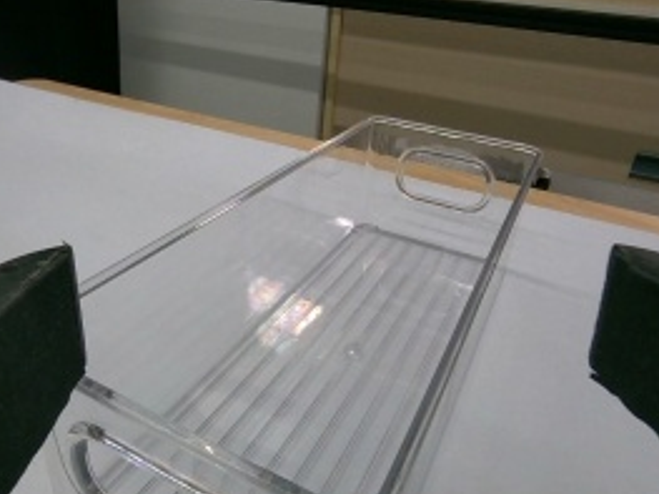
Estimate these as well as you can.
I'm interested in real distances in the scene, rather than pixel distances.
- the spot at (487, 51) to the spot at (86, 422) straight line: 1.42 meters
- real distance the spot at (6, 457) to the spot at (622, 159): 1.48 meters
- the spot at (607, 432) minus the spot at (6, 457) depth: 0.16 meters
